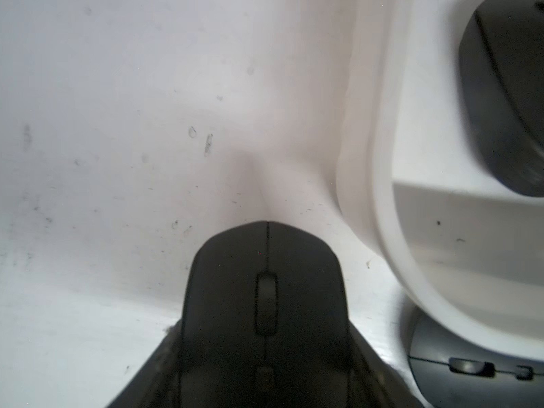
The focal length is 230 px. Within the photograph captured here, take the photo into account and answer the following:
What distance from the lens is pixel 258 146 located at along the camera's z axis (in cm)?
12.5

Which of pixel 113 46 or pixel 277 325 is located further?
pixel 113 46

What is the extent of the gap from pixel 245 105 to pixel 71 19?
10.5 centimetres

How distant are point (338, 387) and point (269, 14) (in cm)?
16.0

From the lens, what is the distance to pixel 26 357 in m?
0.121

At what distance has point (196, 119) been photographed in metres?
0.123

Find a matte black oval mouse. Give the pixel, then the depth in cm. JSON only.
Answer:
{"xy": [266, 283], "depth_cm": 7.4}

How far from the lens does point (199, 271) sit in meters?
0.076

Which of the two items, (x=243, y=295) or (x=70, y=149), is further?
(x=70, y=149)

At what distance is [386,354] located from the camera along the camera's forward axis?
133mm

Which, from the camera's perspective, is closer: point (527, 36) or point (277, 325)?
point (277, 325)

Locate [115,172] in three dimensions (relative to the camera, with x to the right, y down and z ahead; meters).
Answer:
(-0.086, -0.016, 0.121)

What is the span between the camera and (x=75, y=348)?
12.2 cm

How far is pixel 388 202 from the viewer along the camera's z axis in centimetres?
6.3

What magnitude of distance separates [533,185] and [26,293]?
0.266 meters

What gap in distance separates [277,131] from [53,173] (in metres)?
0.124

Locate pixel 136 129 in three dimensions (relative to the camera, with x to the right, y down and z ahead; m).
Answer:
(-0.075, -0.038, 0.122)

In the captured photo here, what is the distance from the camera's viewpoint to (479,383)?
0.371 feet
